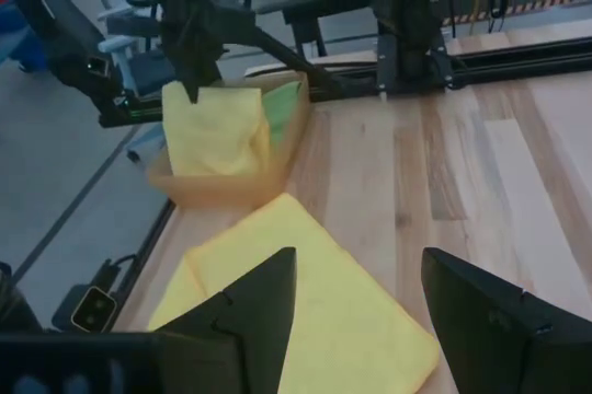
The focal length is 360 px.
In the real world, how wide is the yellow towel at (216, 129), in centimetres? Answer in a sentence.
The true width of the yellow towel at (216, 129) is 13.9 cm.
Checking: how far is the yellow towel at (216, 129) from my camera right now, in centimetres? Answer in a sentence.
In this image, the depth of the yellow towel at (216, 129) is roughly 46.1 cm.
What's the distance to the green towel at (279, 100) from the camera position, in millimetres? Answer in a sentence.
Relative to the camera, the green towel at (279, 100) sits at a depth of 573 mm.
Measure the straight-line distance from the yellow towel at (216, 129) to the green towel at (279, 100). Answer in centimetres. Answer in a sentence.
Measured in 3D, the distance from the yellow towel at (216, 129) to the green towel at (279, 100) is 14.7 cm.
